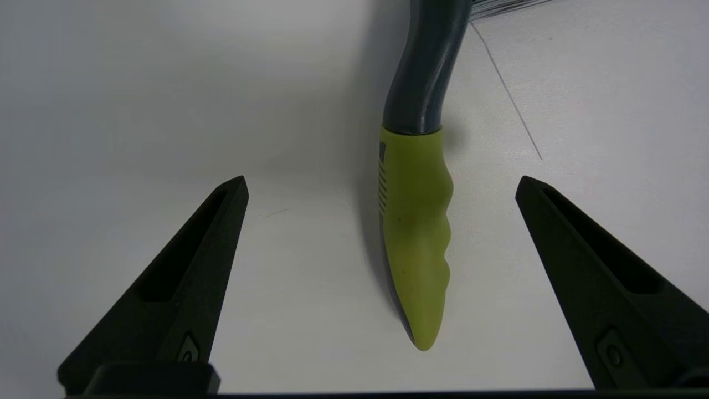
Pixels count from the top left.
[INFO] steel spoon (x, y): No steel spoon visible.
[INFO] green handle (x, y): <415, 233>
